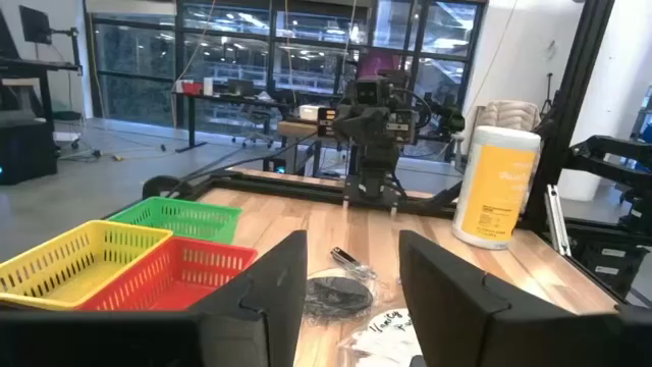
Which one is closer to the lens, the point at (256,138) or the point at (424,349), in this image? The point at (424,349).
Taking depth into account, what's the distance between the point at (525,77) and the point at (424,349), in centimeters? About 461 cm.
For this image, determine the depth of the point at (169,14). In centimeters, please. About 424 cm.
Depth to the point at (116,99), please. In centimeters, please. About 460 cm.
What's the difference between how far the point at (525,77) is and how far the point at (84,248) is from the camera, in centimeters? About 346 cm.
